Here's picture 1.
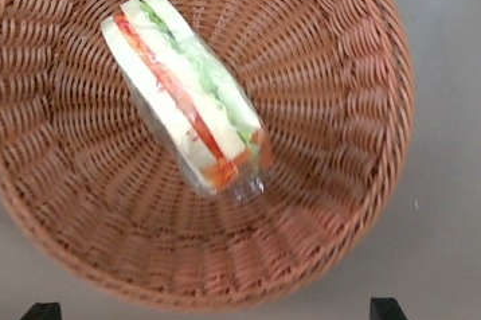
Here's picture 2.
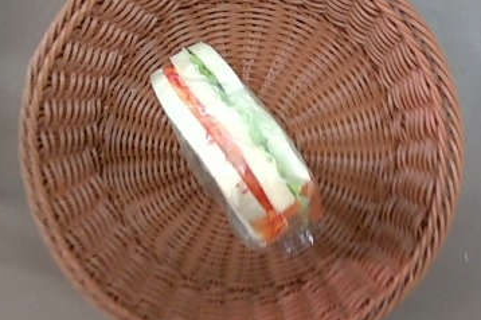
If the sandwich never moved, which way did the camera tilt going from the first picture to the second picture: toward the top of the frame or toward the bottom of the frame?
toward the top of the frame
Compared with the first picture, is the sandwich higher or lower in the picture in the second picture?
lower
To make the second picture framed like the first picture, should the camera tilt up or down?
down
